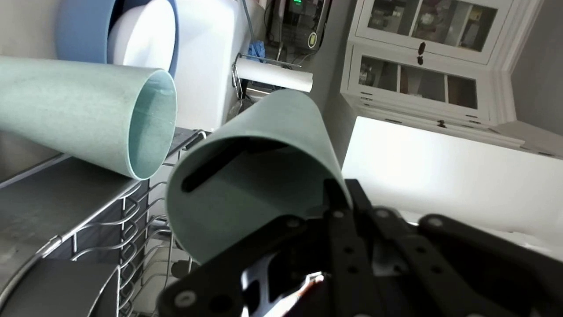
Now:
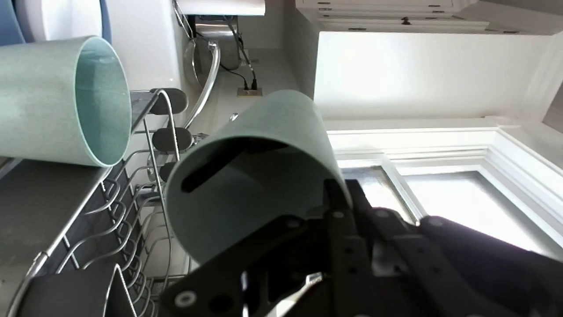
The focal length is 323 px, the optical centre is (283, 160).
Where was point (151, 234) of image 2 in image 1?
[152, 266]
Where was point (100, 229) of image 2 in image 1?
[107, 244]
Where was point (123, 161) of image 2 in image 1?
[148, 187]
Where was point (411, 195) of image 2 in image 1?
hidden
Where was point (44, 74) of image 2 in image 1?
[114, 88]
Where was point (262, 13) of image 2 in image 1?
[308, 90]
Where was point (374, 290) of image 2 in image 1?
on the gripper
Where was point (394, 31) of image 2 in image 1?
[429, 130]
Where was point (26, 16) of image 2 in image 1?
[114, 46]
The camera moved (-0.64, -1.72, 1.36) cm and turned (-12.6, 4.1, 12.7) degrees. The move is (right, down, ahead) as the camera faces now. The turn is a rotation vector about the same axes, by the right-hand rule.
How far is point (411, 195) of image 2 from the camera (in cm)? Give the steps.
Match in image 1: hidden, so can't triangulate
Estimated depth ≈ 102.6 cm
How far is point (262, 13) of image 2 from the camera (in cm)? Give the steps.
Match in image 1: (308, 90)
Lens distortion: small
Without the rotation = (308, 90) rotated by (12.6, -4.1, -12.7) degrees = (260, 10)
Shift in y = 10 - 13 = -3 px, too small to triangulate
Estimated depth ≈ 117.4 cm
